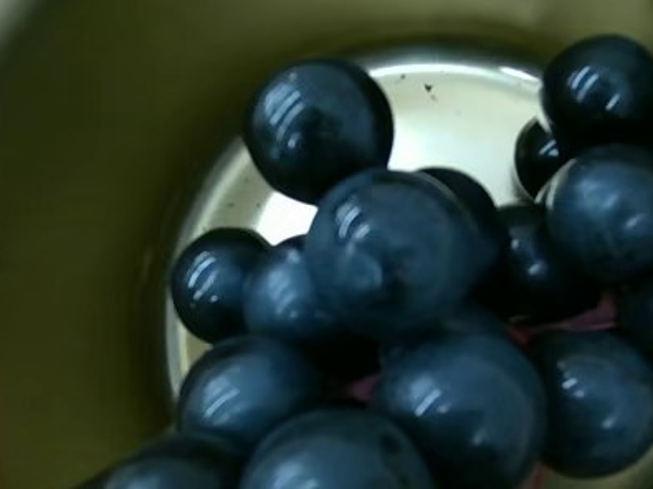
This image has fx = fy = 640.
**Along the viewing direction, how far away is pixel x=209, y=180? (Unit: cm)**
From the viewpoint of this photo, pixel x=209, y=180 is 15.7cm away.

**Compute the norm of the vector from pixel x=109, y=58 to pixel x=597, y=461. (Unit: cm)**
The estimated distance from pixel x=597, y=461 to pixel x=109, y=58 is 10.6cm.

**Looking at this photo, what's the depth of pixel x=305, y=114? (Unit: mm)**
From the lens, pixel x=305, y=114 is about 94mm away.

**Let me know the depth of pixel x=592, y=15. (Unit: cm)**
The z-distance from the camera to pixel x=592, y=15 is 11.7cm.

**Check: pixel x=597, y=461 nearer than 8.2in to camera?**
Yes

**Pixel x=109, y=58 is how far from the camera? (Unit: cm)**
Relative to the camera, pixel x=109, y=58 sits at a depth of 11.8cm.

